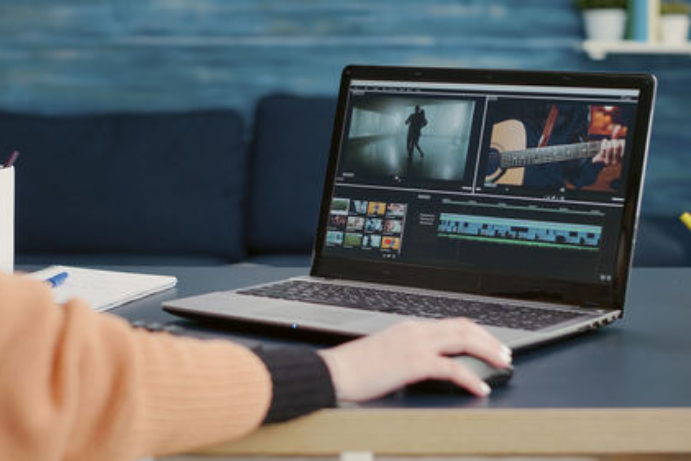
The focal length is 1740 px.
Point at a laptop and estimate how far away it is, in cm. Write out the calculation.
Pixel: (470, 204)
Edge pixels: (164, 307), (647, 145)
Span in the image = sqrt((647 - 164)^2 + (307 - 145)^2) = 509 px
Real span: about 55.7 cm
Distance from the camera = focal length * real span / span in the image = 1740 * 55.7 / 509 = 190.4 cm
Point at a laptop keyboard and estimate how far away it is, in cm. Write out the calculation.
Pixel: (412, 304)
Edge pixels: (238, 291), (576, 317)
Span in the image = sqrt((576 - 238)^2 + (317 - 291)^2) = 339 px
Real span: about 35.6 cm
Distance from the camera = focal length * real span / span in the image = 1740 * 35.6 / 339 = 182.7 cm
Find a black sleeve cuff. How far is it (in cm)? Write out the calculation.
Pixel: (296, 383)
Edge pixels: (283, 348), (309, 412)
Span in the image = sqrt((309 - 283)^2 + (412 - 348)^2) = 69 px
Real span: about 6.0 cm
Distance from the camera = focal length * real span / span in the image = 1740 * 6.0 / 69 = 151.3 cm
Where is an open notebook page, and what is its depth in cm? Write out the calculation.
Pixel: (104, 286)
Edge pixels: (30, 276), (173, 286)
Span in the image = sqrt((173 - 30)^2 + (286 - 276)^2) = 143 px
Real span: about 16.3 cm
Distance from the camera = focal length * real span / span in the image = 1740 * 16.3 / 143 = 198.3 cm
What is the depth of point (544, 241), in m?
1.872
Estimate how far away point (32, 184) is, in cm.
356.7
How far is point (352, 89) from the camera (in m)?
2.006
